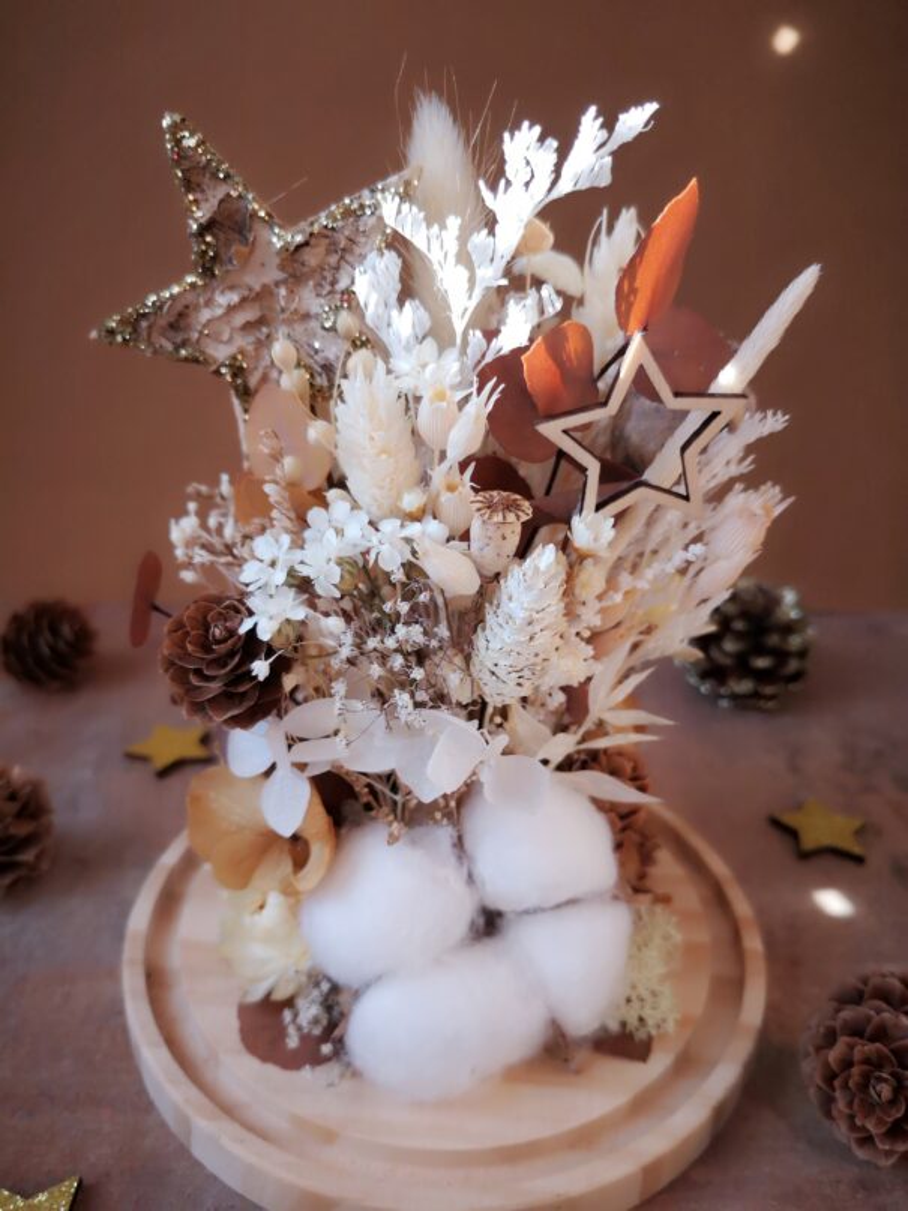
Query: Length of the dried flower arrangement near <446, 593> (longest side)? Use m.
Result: About 0.191 m.
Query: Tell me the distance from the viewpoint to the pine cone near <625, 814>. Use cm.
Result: About 33.0 cm.
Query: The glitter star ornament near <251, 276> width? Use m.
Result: About 0.061 m.
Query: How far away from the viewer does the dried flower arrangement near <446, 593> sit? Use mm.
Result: About 268 mm.
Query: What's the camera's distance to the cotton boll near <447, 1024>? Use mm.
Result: About 286 mm.
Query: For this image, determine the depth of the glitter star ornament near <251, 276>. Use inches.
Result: About 11.3 in.
